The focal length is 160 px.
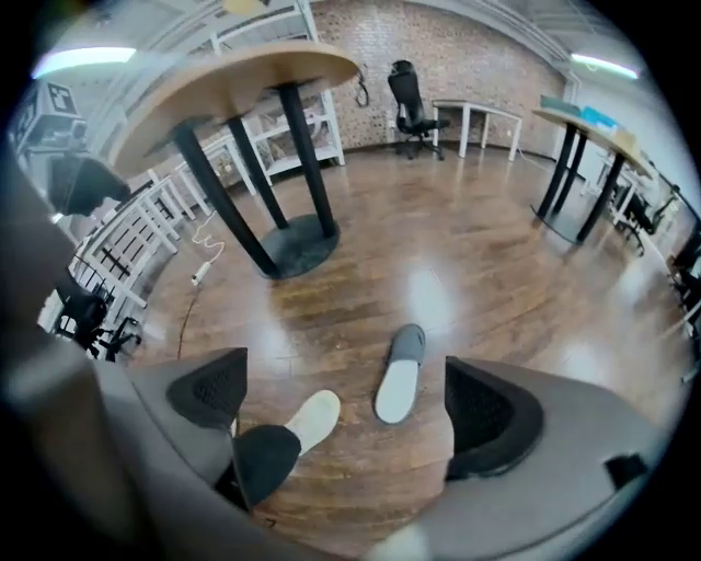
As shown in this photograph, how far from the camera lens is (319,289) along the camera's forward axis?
78.8 cm

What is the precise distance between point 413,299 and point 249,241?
82.3 centimetres

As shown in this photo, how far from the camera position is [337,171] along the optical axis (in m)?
1.80

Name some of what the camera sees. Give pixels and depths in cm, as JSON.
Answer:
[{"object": "slipper", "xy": [400, 376], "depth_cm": 48.2}]

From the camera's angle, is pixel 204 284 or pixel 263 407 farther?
pixel 204 284

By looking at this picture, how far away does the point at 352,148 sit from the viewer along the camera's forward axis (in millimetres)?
2299

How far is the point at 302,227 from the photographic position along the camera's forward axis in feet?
3.67

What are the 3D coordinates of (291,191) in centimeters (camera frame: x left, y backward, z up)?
(63.1, -164.7, 94.6)

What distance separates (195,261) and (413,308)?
1.80m

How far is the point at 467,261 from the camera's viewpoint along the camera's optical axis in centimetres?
76.0

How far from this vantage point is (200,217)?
187.9cm

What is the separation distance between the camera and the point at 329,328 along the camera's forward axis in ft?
2.19

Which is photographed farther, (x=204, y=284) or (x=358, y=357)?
(x=204, y=284)

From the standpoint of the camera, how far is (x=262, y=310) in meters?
0.76

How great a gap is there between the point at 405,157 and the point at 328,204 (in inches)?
72.23

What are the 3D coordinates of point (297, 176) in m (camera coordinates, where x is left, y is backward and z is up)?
(0.684, -1.933, 1.321)

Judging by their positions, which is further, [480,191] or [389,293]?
[480,191]

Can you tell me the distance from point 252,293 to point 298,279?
0.28m
